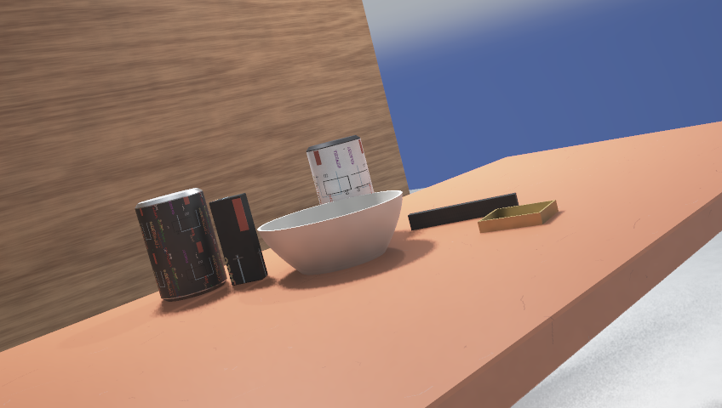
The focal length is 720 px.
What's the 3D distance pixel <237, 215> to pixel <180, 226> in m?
0.060
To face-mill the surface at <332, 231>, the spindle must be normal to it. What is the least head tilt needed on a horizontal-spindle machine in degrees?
22
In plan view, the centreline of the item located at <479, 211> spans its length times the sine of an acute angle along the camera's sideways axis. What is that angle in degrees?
69
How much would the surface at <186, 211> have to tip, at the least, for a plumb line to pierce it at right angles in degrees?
90
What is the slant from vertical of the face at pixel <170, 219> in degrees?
0
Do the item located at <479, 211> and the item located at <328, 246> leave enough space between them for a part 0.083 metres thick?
No
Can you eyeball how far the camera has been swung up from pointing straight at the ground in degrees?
84
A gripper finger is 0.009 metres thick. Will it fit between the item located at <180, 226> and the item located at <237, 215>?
Yes
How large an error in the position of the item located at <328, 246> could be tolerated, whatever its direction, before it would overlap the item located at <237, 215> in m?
0.011
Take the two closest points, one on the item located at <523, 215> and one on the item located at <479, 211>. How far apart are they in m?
0.035
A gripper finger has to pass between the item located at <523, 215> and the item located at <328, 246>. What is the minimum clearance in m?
0.078
